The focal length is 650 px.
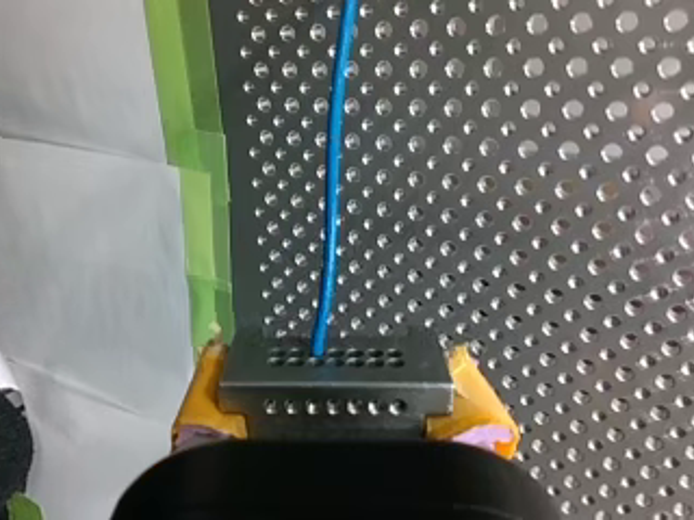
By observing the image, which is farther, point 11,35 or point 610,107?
point 11,35

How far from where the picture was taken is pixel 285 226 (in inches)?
16.87

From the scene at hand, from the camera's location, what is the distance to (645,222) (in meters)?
0.33

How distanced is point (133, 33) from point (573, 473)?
39.4 cm

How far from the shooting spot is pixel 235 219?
0.45 m

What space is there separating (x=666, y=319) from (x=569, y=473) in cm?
11.7

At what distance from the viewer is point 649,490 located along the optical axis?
38.0 cm

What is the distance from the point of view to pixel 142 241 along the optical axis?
49.9 centimetres

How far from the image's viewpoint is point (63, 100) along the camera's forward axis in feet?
1.59

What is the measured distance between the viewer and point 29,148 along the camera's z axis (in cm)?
51.4

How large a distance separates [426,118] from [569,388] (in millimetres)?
175

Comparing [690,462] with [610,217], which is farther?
[690,462]

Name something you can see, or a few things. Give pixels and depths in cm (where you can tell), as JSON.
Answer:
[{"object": "green tape", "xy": [189, 163], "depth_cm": 44.6}, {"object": "connector", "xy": [337, 375], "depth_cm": 11.4}, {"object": "desk", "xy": [623, 217], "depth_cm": 33.7}, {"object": "blue cable", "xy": [332, 172]}]

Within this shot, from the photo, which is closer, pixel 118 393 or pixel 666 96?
pixel 666 96

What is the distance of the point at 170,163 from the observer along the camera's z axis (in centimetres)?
45.5

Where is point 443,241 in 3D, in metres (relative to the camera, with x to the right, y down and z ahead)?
(0.056, -0.011, 0.383)

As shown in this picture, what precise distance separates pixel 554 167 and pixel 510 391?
0.14 meters

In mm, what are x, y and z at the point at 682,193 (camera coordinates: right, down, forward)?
(160, -32, 320)
